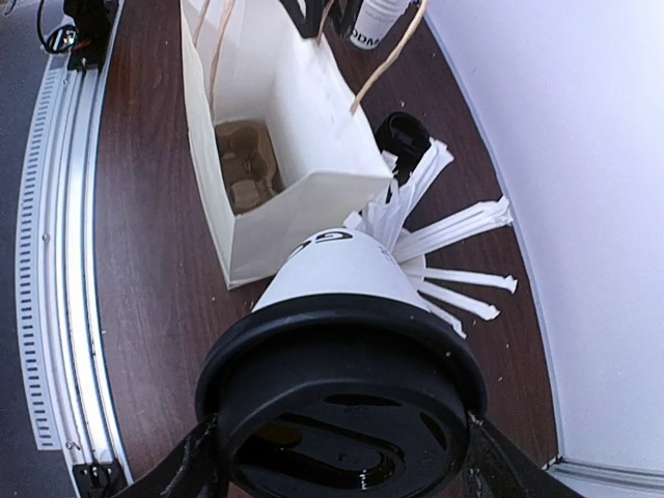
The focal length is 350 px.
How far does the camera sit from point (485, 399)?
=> Along the camera's viewing axis, point (485, 399) is 9.0 centimeters out.
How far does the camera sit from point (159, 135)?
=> Along the camera's viewing axis, point (159, 135) is 45.7 centimeters out.
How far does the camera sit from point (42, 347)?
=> Along the camera's viewing axis, point (42, 347) is 32.6 centimeters out.
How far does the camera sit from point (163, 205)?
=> Along the camera's viewing axis, point (163, 205) is 43.3 centimeters out.
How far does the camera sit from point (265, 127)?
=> Along the camera's viewing axis, point (265, 127) is 46.0 centimeters out.
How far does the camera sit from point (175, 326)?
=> Along the camera's viewing axis, point (175, 326) is 39.9 centimeters out.
